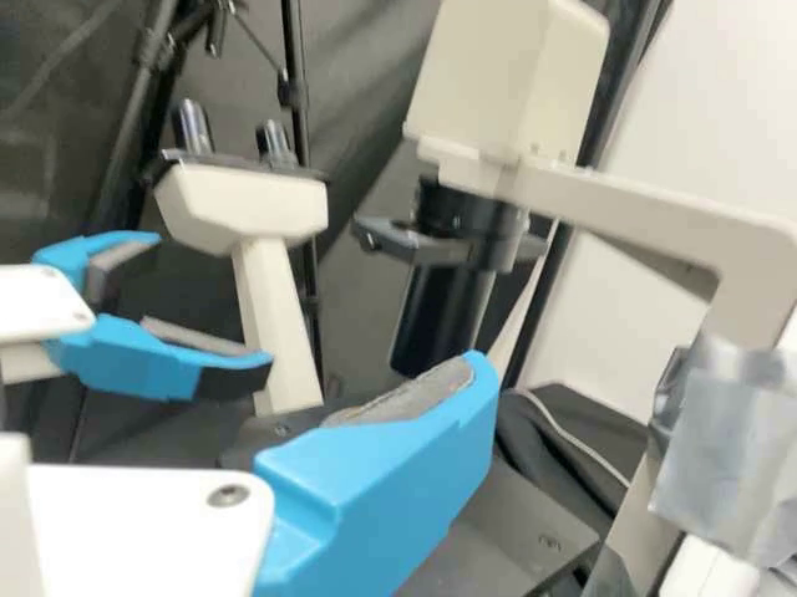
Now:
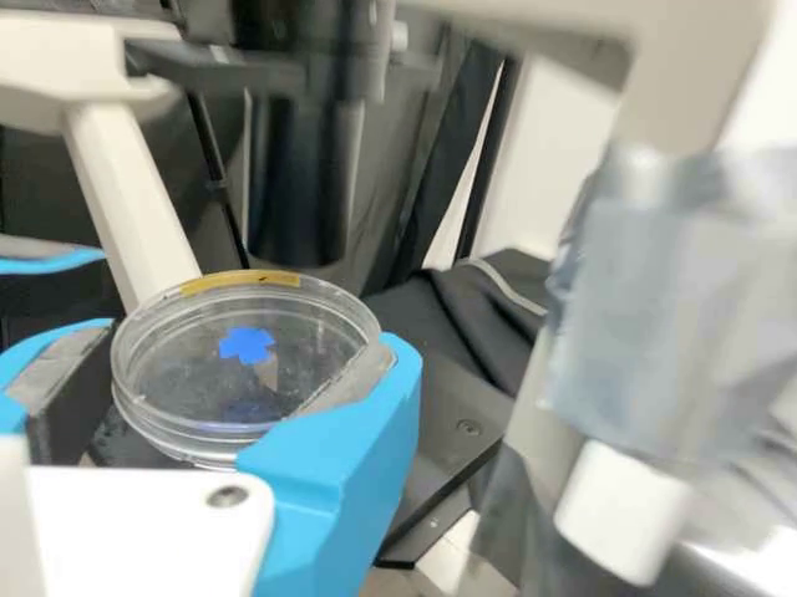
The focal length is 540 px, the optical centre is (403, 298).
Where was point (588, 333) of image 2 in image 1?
[687, 459]
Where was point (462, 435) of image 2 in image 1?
[544, 549]
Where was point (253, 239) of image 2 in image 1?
[397, 360]
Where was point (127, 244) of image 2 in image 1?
[269, 348]
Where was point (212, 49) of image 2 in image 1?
[406, 231]
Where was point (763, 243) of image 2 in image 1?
out of view
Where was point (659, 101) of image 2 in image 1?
[734, 313]
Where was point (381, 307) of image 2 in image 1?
hidden
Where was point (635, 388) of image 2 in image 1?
[722, 500]
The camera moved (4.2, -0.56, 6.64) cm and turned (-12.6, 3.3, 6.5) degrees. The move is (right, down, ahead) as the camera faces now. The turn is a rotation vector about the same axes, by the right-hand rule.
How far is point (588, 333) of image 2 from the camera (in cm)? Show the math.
Match in image 1: (687, 459)
Lens distortion: small
Corrected for the turn = (687, 459) rotated by (12.6, -3.3, -6.5) degrees = (649, 304)
Disparity in x = 649 − 588 = 61 px
Pixels from centre = 649 − 403 = 246 px
Depth = (focal length × move right − pixels from centre × move ahead) ÷ disparity = (540 × 4.2 − 246 × 6.64) ÷ 61 = (2268 − 1633.44) ÷ 61 = 634.56 ÷ 61 = 10.4 cm
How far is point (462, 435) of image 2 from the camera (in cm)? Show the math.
Match in image 1: (544, 549)
Lens distortion: small
Corrected for the turn = (544, 549) rotated by (12.6, -3.3, -6.5) degrees = (521, 400)
Disparity in x = 521 − 462 = 59 px
Pixels from centre = 521 − 403 = 118 px
Depth = (focal length × move right − pixels from centre × move ahead) ÷ disparity = (540 × 4.2 − 118 × 6.64) ÷ 59 = (2268 − 783.52) ÷ 59 = 1484.48 ÷ 59 = 25.2 cm
